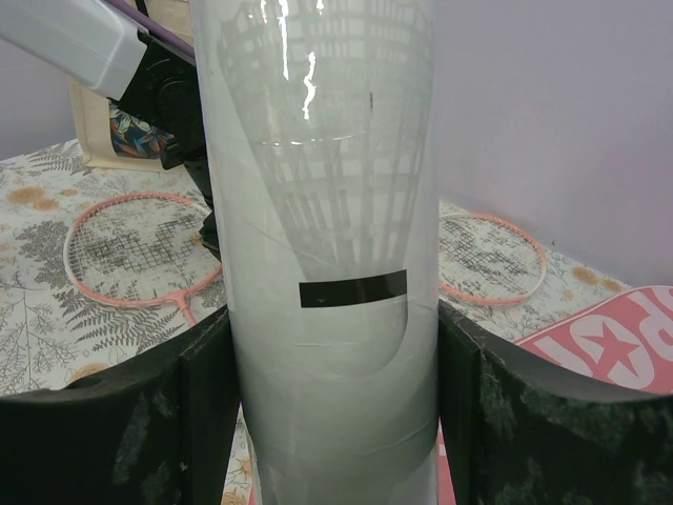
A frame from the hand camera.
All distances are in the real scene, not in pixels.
Q: Next, the distance between point (650, 381) and point (24, 210). A rough figure will do.
A: about 840 mm
Q: Next, the distance between point (549, 445) and point (269, 464). A rough figure will do.
A: about 75 mm
Q: Next, the distance between point (1, 371) and point (49, 222). A rough figure will do.
A: about 242 mm
Q: Let me know the depth of point (549, 445). A rough figure will do.
A: about 61 mm
Q: Depth of point (49, 222) from the viewer? A rough figure will do.
A: about 565 mm
Q: Could you estimate how far point (1, 371) is from the camera? A rough figure will do.
A: about 397 mm
Q: Need the camera-distance difference: point (650, 381) minus point (478, 451). A rough figure will do.
A: about 380 mm
